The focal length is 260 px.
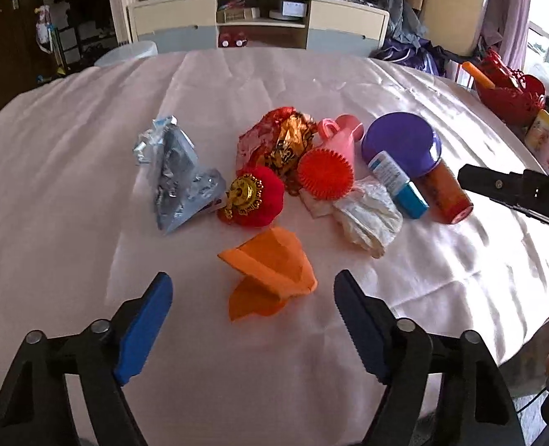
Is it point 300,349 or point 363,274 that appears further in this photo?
point 363,274

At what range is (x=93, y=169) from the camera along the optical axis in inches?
6.91

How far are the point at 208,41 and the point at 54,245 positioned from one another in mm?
1428

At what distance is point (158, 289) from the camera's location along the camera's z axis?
93mm

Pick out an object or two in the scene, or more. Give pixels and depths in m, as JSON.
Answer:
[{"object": "silver foil wrapper", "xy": [176, 177], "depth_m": 0.127}, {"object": "crumpled white tissue", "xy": [369, 217], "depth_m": 0.157}, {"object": "worktop", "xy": [48, 173], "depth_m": 0.169}, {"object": "orange paper", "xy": [269, 273], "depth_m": 0.121}, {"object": "red round ornament", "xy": [253, 196], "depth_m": 0.142}]

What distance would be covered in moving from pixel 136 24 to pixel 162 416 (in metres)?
1.583

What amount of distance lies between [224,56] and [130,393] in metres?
0.430

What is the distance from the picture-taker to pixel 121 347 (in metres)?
0.060

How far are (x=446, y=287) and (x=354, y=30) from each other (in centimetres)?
153.1

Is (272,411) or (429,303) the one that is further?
(429,303)

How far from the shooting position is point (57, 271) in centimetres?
12.1

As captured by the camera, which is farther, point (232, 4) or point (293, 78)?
point (232, 4)

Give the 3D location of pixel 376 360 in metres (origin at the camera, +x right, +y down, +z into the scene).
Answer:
(0.033, 0.044, 0.068)

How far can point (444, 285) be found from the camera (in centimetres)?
14.4

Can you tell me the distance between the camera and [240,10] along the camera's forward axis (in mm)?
1055

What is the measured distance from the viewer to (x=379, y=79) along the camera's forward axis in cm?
34.5

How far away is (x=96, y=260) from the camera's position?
131mm

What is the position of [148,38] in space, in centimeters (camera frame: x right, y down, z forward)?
(-67.5, -101.3, 100.5)
